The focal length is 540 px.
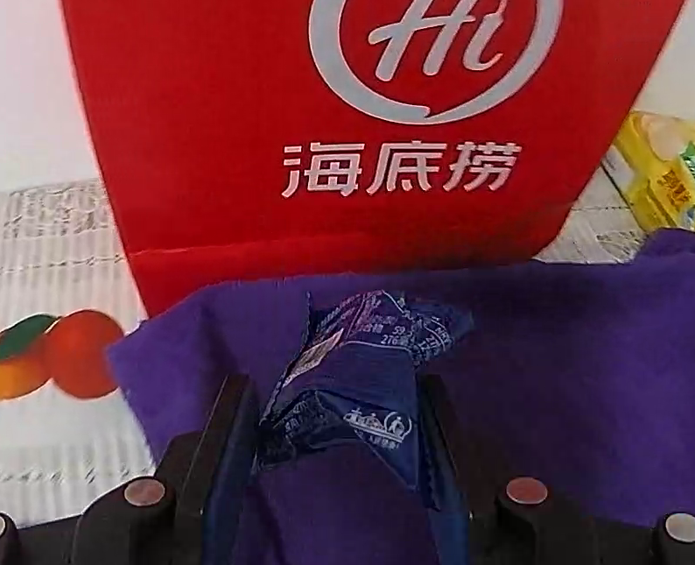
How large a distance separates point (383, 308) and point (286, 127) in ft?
0.278

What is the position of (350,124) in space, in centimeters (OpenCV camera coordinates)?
(0.1, -5.4, 17.9)

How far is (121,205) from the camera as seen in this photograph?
0.611ft

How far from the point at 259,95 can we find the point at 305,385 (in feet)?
0.320

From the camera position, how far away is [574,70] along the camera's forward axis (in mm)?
177

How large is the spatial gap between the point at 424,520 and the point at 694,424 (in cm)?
16.4

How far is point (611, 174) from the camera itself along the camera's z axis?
36.3 centimetres

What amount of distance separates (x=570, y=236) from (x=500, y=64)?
7.46 inches

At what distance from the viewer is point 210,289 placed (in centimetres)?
21.8

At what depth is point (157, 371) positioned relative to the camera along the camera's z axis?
0.642ft

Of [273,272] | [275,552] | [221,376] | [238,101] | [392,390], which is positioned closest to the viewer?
[392,390]

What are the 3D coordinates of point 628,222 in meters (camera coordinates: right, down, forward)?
(0.200, -0.040, 0.345)

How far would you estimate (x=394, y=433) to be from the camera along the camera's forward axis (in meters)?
0.096

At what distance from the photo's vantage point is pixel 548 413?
239 millimetres

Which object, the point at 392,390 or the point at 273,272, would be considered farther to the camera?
the point at 273,272

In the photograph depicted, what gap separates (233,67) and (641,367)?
0.815ft

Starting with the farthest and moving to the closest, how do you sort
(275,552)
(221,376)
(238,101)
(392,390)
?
(221,376) → (275,552) → (238,101) → (392,390)

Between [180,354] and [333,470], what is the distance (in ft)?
0.253

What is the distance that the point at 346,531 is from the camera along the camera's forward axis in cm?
19.7

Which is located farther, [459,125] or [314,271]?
[314,271]

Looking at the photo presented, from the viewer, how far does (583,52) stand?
0.561ft

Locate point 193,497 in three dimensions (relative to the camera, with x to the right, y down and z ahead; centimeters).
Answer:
(-2.3, 3.3, 7.5)

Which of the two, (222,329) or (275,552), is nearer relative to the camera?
(275,552)
